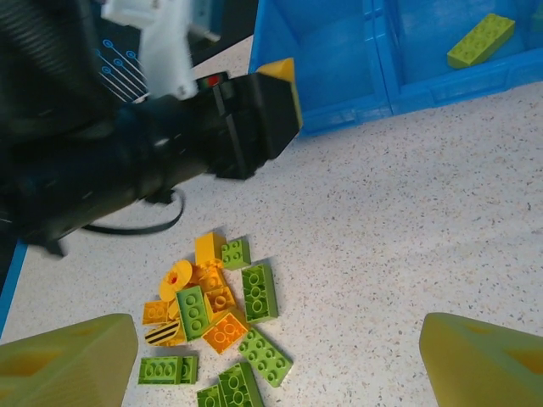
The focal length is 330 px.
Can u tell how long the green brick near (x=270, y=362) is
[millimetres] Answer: 63
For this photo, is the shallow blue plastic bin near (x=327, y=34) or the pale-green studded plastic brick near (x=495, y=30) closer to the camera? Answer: pale-green studded plastic brick
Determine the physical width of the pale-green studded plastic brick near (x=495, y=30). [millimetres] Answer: 36
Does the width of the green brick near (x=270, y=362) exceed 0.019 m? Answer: yes
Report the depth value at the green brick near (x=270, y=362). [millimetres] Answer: 363
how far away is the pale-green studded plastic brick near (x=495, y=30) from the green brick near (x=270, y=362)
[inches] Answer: 17.4
